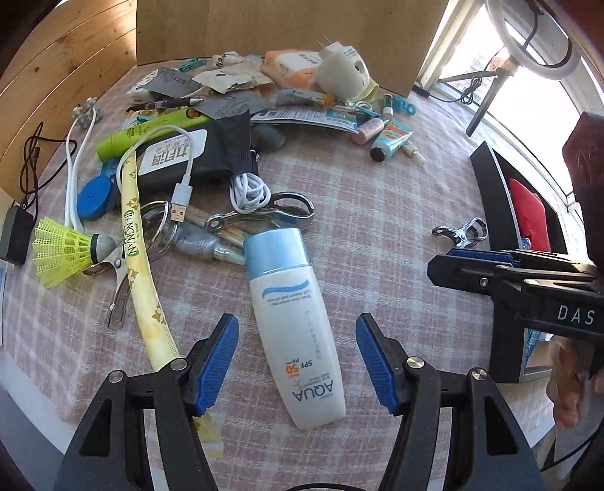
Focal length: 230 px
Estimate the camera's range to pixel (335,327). About 16.4cm
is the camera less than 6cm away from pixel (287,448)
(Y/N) N
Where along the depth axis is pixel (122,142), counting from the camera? About 15.8cm
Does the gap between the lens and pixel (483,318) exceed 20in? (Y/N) N
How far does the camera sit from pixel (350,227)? About 19.4cm
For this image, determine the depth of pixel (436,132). About 28.5cm
